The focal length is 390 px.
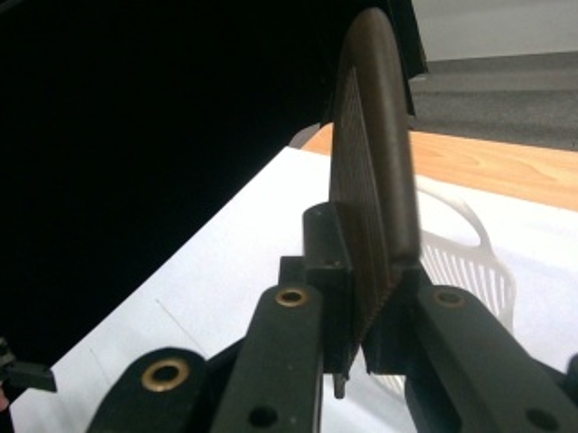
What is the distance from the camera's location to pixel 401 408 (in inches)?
11.17

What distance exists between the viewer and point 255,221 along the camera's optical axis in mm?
537

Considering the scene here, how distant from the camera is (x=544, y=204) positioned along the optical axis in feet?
1.137

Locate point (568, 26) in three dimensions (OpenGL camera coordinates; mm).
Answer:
(1025, 699, -1380)

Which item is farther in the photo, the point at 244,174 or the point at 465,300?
the point at 244,174

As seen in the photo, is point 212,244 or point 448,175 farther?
point 212,244

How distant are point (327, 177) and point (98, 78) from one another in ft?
2.417

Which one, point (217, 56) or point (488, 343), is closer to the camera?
point (488, 343)

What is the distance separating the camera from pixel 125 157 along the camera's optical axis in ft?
3.471

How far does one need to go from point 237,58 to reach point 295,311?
4.143ft

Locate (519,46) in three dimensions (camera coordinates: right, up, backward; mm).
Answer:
(940, 696, -1545)

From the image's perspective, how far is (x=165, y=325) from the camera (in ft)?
1.549

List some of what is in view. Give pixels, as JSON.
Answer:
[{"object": "dark hairbrush", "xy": [372, 170]}]

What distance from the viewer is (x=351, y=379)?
0.317m

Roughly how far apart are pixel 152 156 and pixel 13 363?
2.688 feet

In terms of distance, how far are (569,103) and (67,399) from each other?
5.228ft

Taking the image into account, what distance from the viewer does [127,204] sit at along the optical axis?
1.093m

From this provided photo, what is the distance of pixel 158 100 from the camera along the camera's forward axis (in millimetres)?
1074
